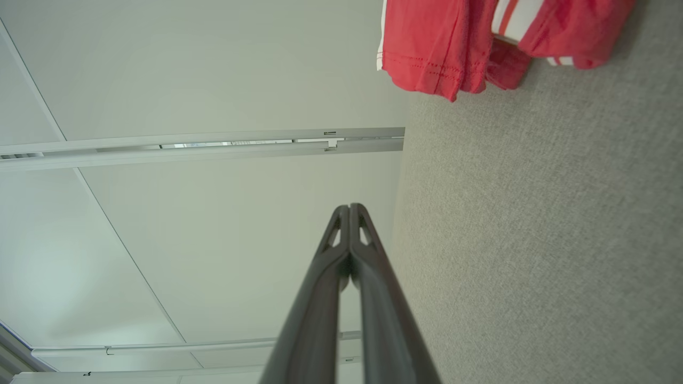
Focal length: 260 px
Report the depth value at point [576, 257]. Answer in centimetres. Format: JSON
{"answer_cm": 13.5}
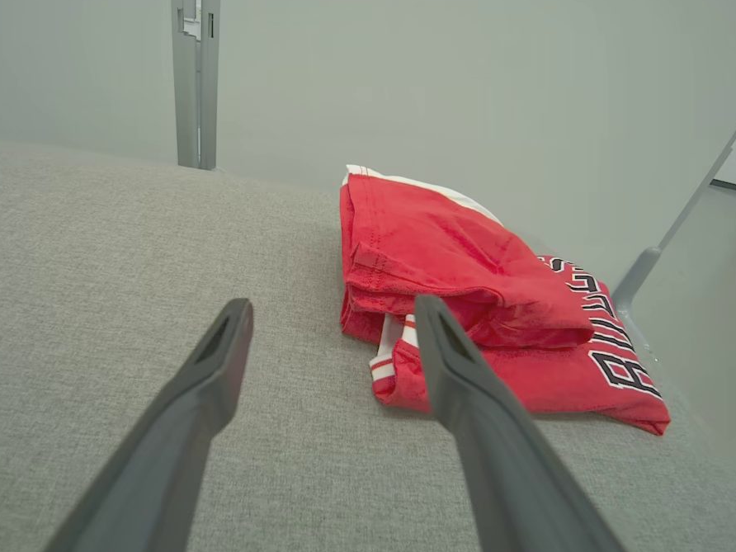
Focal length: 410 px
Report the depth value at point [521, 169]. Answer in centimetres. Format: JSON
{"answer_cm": 82.3}
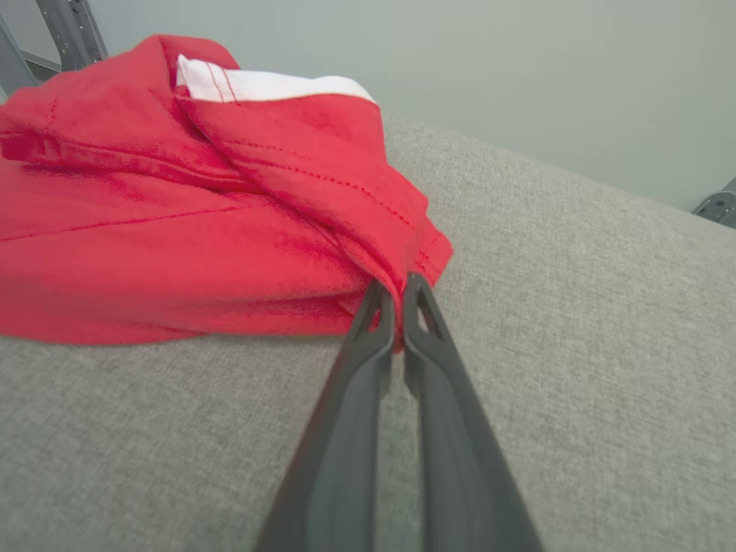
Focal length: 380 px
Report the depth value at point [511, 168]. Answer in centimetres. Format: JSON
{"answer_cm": 22.3}
